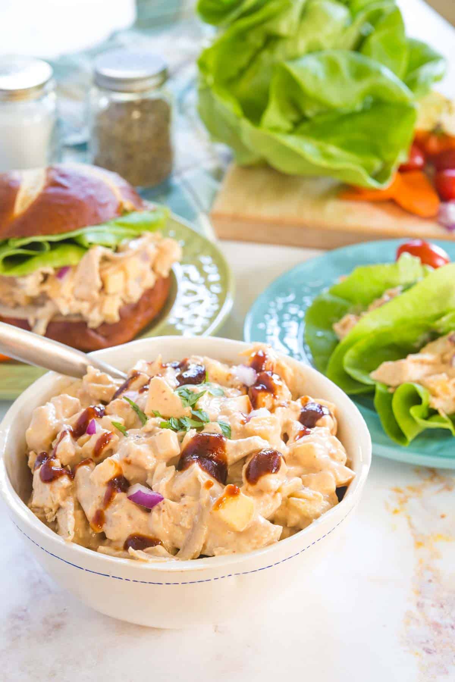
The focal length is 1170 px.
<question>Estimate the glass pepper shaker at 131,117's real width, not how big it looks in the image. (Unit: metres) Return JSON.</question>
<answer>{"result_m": 0.052}</answer>
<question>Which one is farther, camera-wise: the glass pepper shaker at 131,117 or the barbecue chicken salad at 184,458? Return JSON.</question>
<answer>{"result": "glass pepper shaker"}</answer>
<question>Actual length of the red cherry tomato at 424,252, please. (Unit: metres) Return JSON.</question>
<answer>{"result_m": 0.029}</answer>
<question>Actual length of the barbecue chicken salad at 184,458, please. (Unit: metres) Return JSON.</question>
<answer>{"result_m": 0.119}</answer>
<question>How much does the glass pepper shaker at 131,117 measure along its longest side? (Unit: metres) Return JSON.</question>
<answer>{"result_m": 0.087}</answer>
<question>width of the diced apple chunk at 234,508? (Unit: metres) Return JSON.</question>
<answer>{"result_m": 0.014}</answer>
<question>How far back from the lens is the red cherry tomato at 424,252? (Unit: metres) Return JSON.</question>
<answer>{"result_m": 0.632}</answer>
